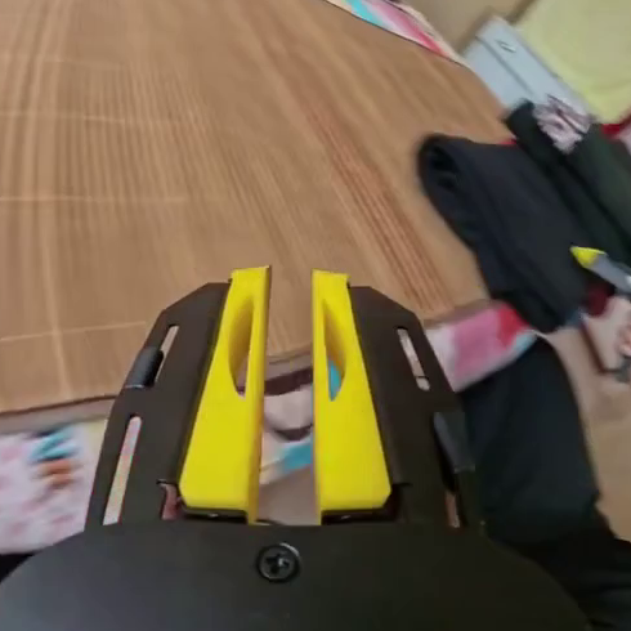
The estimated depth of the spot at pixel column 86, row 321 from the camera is 214 mm.
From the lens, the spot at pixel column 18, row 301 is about 190 mm away.
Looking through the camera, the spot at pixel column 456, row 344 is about 430 mm away.
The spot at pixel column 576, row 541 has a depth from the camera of 356 mm.
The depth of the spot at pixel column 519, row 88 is 1794 mm.
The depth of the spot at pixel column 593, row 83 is 1567 mm.
